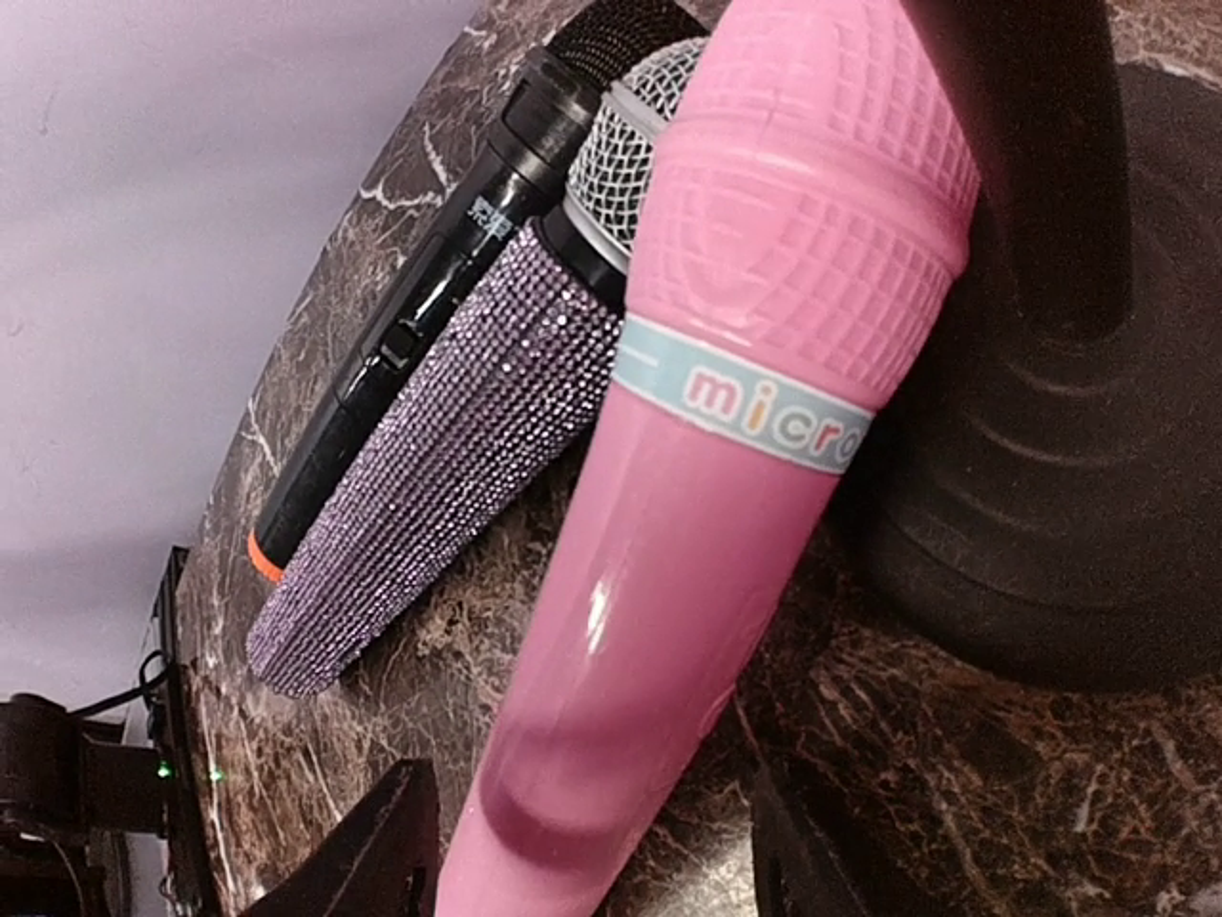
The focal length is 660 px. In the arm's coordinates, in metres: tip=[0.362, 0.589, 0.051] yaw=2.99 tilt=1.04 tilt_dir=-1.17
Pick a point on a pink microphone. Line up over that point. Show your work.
Pink microphone: pixel (799, 256)
Spot straight below the gripper: (595, 792)
Gap right in the picture: about 0.050 m
Gap up in the picture: about 0.061 m
Picture right, in the arm's axes = (cos(yaw), sin(yaw)) = (cos(2.99), sin(2.99)) = (-0.989, 0.151)
Picture up, in the arm's axes = (-sin(yaw), cos(yaw)) = (-0.151, -0.989)
Move = gap right * picture right + gap up * picture up = 0.050 * (-0.989, 0.151) + 0.061 * (-0.151, -0.989) = (-0.059, -0.053) m
Target = tip + move = (0.362, 0.589) + (-0.059, -0.053) = (0.303, 0.536) m
Length of the move = sqrt((-0.059)^2 + (-0.053)^2) = 0.079 m
Already lined up (within 0.02 m)? 0.079 >= 0.02, so no
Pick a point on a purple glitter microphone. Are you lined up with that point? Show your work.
Purple glitter microphone: pixel (510, 381)
Spot straight below the gripper: (595, 792)
Gap right in the picture: about -0.022 m
Gap up in the picture: about 0.080 m
Picture right, in the arm's axes = (cos(yaw), sin(yaw)) = (cos(2.99), sin(2.99)) = (-0.989, 0.151)
Picture up, in the arm's axes = (-sin(yaw), cos(yaw)) = (-0.151, -0.989)
Move = gap right * picture right + gap up * picture up = -0.022 * (-0.989, 0.151) + 0.080 * (-0.151, -0.989) = (0.010, -0.082) m
Target = tip + move = (0.362, 0.589) + (0.010, -0.082) = (0.372, 0.507) m
Length of the move = sqrt(0.010^2 + (-0.082)^2) = 0.083 m
Lined up (within 0.02 m)? 0.083 >= 0.02, so no
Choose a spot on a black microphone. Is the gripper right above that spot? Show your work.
Black microphone: pixel (510, 186)
Spot straight below the gripper: (595, 792)
Gap right in the picture: about -0.021 m
Gap up in the picture: about 0.132 m
Picture right, in the arm's axes = (cos(yaw), sin(yaw)) = (cos(2.99), sin(2.99)) = (-0.989, 0.151)
Picture up, in the arm's axes = (-sin(yaw), cos(yaw)) = (-0.151, -0.989)
Move = gap right * picture right + gap up * picture up = -0.021 * (-0.989, 0.151) + 0.132 * (-0.151, -0.989) = (0.001, -0.134) m
Target = tip + move = (0.362, 0.589) + (0.001, -0.134) = (0.363, 0.455) m
Length of the move = sqrt(0.001^2 + (-0.134)^2) = 0.134 m
Lined up (within 0.02 m)? 0.134 >= 0.02, so no
